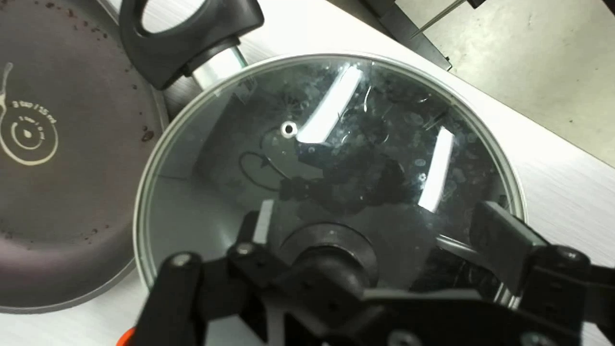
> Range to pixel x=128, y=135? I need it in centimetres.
Approximately 32.6 cm.
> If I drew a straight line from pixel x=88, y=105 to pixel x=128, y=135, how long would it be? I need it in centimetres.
Around 4.4 cm.
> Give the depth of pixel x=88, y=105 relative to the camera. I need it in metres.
Its depth is about 0.322 m.
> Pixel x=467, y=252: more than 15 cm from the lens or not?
Yes
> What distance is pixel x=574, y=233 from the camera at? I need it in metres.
0.330 m, roughly.
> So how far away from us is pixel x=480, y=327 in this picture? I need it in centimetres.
I'd say 8.6 cm.
